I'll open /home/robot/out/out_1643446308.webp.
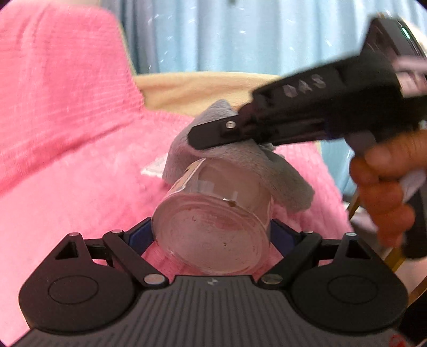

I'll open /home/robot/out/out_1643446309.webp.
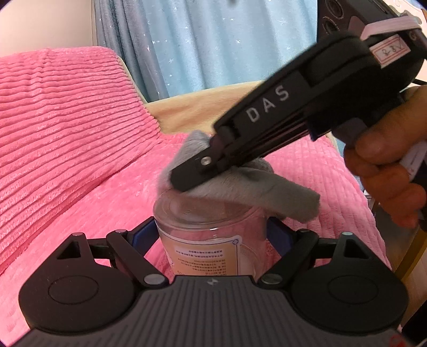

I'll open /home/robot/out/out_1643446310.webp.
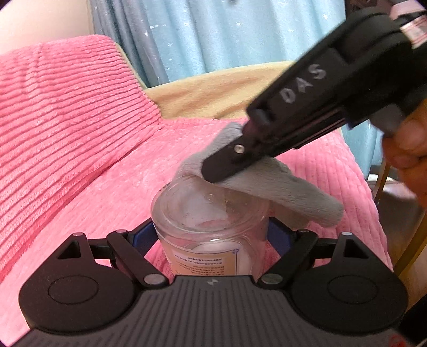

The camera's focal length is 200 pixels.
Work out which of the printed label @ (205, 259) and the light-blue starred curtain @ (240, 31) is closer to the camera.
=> The printed label.
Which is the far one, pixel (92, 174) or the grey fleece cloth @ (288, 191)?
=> Pixel (92, 174).
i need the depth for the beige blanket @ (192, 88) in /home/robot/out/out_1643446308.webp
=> 59.1 cm.
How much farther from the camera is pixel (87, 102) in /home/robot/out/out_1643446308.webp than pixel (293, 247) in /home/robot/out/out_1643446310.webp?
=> 32.5 cm.
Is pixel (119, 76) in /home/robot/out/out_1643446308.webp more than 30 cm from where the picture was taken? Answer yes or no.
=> Yes.
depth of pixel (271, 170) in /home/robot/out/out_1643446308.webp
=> 12.8 cm.
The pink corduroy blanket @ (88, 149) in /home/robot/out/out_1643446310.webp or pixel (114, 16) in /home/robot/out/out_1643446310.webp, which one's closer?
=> The pink corduroy blanket @ (88, 149) in /home/robot/out/out_1643446310.webp.
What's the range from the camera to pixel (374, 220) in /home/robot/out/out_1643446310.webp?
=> 18.5 cm.
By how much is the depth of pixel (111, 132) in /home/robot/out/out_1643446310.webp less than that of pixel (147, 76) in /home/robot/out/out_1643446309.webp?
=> 26.0 cm.
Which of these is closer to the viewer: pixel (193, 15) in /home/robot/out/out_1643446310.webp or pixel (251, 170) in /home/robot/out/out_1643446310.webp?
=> Pixel (251, 170) in /home/robot/out/out_1643446310.webp.
